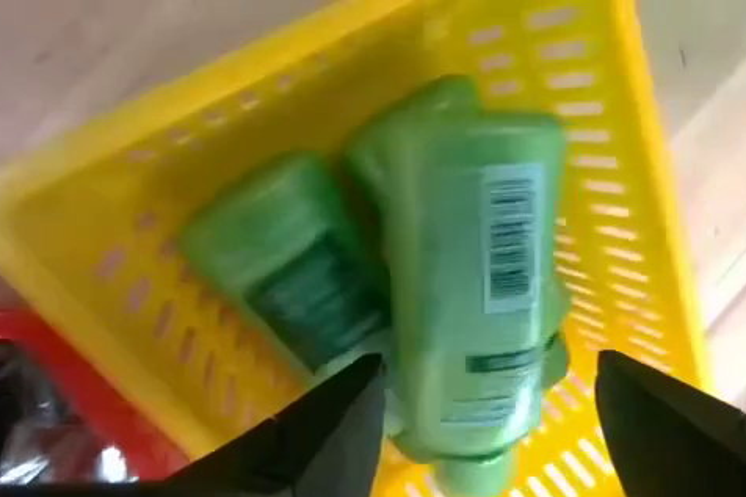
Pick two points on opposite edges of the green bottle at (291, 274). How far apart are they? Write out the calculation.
Physical span ≈ 3.1 cm
Endpoints: (234, 303), (360, 240)
Span in the image = √((360 - 234)² + (303 - 240)²) = 141 px
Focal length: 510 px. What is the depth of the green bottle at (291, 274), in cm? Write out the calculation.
Distance from the camera = focal length · physical span / span in the image = 510 · 3.1 / 141 = 11.2 cm
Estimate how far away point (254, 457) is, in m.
0.063
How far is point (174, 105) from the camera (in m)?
0.068
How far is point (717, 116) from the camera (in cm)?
18.6
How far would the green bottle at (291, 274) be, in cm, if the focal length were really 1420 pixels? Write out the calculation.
Distance from the camera = focal length · physical span / span in the image = 1420 · 3.1 / 141 = 31.2 cm
